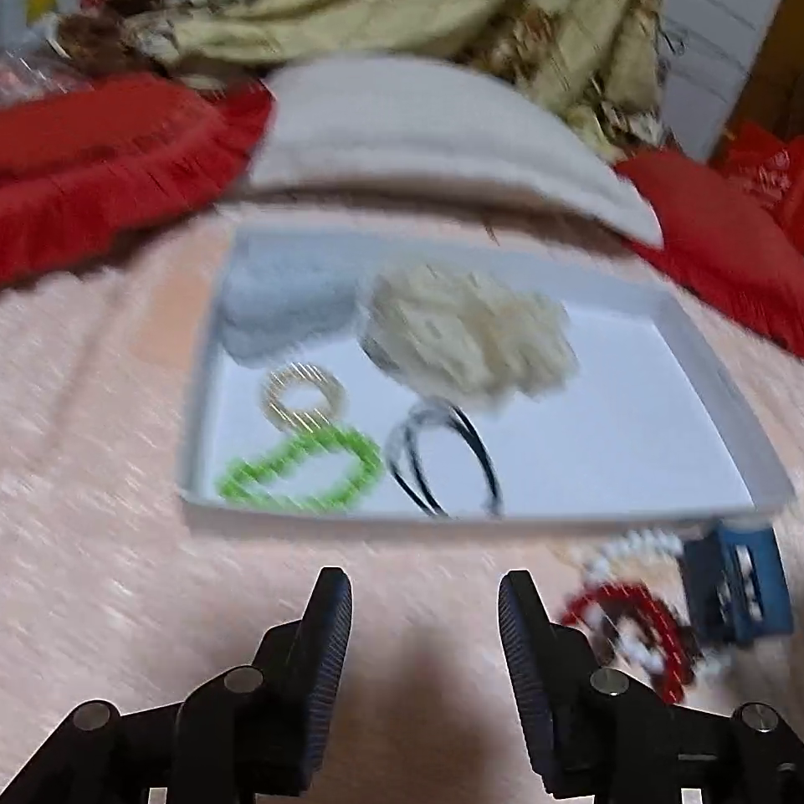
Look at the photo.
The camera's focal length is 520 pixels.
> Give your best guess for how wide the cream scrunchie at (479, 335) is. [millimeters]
Roughly 125 mm.
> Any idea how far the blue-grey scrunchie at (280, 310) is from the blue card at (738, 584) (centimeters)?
Roughly 27 cm.
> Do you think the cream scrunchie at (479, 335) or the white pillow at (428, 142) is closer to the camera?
The cream scrunchie.
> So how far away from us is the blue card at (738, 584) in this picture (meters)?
Roughly 0.22 m.
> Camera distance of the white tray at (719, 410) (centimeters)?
Roughly 33 cm.
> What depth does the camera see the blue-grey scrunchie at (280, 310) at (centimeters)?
Roughly 25 cm.
